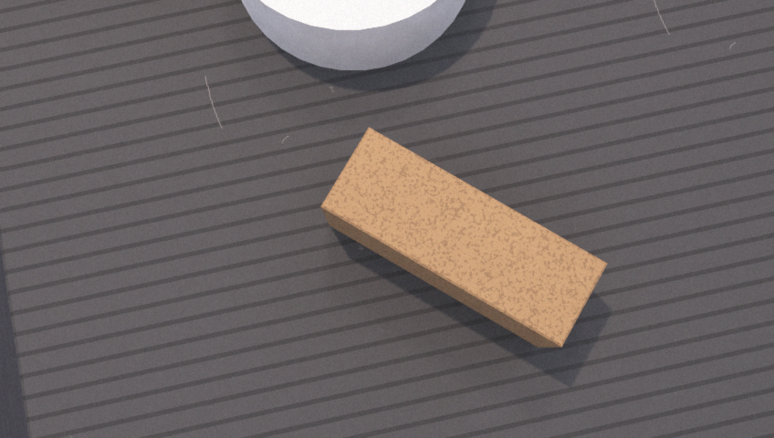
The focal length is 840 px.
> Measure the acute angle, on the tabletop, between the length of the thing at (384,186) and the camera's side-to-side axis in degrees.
30°
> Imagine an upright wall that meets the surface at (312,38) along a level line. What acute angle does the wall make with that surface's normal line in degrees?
90°
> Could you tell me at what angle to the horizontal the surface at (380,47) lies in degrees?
90°
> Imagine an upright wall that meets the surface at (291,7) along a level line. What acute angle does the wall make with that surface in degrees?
90°
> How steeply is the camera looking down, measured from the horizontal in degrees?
81°
